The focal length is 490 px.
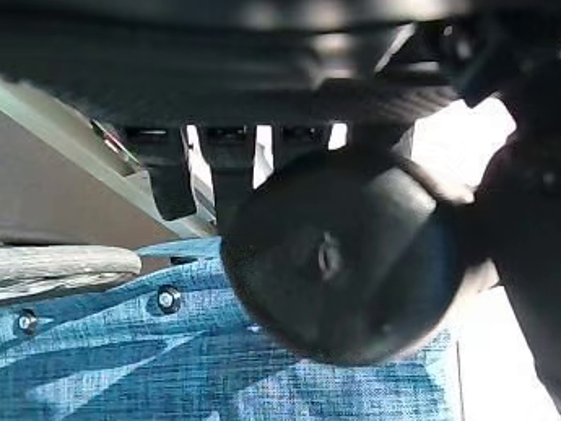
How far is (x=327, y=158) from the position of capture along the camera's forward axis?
0.315ft

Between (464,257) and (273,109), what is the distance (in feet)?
0.127

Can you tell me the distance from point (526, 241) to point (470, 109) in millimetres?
19

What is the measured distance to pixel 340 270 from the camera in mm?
90

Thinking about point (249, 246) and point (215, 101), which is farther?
point (249, 246)

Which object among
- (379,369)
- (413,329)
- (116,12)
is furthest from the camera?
(379,369)

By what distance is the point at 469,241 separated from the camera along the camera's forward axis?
80 mm

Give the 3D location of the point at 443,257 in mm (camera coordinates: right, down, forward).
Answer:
(27, 8, 82)

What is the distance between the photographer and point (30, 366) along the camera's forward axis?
276 millimetres

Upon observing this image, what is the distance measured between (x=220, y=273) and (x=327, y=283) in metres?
0.156

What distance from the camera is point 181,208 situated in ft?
0.487

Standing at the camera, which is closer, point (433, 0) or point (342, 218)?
point (433, 0)

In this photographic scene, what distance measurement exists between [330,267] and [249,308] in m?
0.021

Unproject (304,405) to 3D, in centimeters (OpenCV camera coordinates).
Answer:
(1.1, 8.5, 20.3)

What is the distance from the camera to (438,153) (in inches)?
7.40

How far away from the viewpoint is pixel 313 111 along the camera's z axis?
0.077m

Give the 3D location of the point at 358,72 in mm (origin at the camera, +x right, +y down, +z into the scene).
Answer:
(10, -17, 66)

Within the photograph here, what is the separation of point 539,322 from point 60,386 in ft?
0.849

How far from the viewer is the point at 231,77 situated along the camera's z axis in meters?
0.064

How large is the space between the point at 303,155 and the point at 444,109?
0.031 m

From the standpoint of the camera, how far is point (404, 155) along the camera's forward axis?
9.4 cm

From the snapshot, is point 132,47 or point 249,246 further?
point 249,246

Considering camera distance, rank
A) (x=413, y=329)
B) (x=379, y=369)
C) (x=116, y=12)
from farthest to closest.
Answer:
1. (x=379, y=369)
2. (x=413, y=329)
3. (x=116, y=12)
